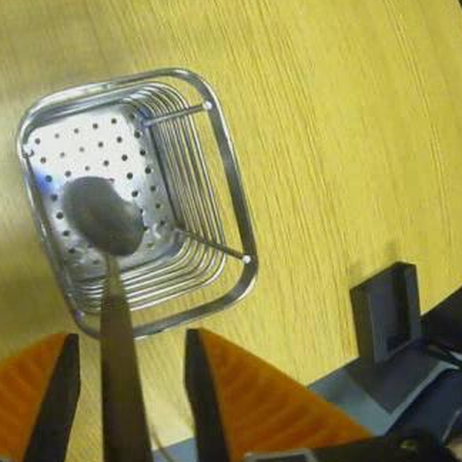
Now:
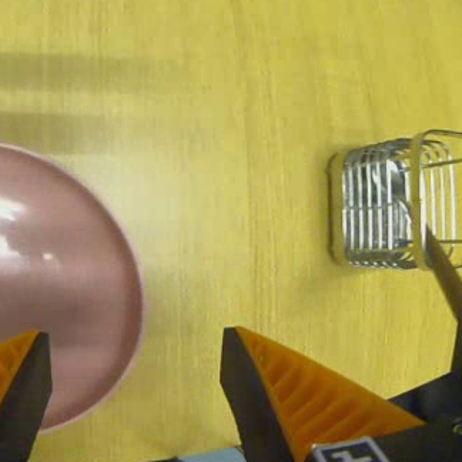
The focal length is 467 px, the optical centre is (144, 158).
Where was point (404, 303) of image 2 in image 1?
hidden
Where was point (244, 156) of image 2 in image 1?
out of view
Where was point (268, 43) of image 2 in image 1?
out of view
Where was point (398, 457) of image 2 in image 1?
on the gripper
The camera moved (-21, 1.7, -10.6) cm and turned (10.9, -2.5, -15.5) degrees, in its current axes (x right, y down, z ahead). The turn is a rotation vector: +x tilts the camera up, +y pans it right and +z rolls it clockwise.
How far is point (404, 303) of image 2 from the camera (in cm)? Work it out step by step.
Match in image 1: hidden, so can't triangulate
Depth by eye ≈ 36.7 cm
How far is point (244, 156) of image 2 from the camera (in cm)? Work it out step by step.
Match in image 1: out of view, so can't triangulate
Depth by eye ≈ 34.7 cm
